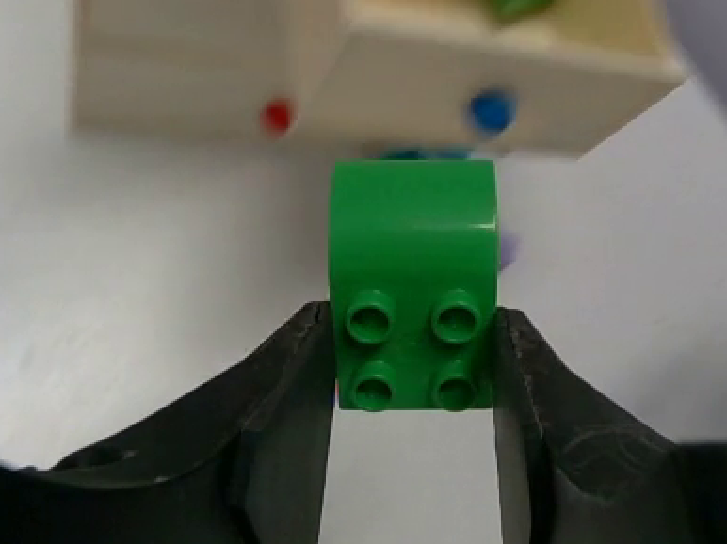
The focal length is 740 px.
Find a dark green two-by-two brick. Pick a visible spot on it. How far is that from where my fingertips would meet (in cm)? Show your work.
Where the fingertips would meet: pixel (414, 324), depth ≈ 14.9 cm
Dark green two-by-two brick: pixel (411, 223), depth ≈ 14.1 cm
Forward = object depth - fingertip depth = 14.1 - 14.9 = -0.8 cm
Right of the fingertips ≈ 0.0 cm
Down from the fingertips ≈ -2.0 cm
Straight-line distance = sqrt(forward^2 + right^2 + down^2) = sqrt((-0.8)^2 + 0.0^2 + (-2.0)^2) = 2.2 cm
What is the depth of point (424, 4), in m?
0.357
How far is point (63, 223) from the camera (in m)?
0.404
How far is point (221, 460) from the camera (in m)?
0.075
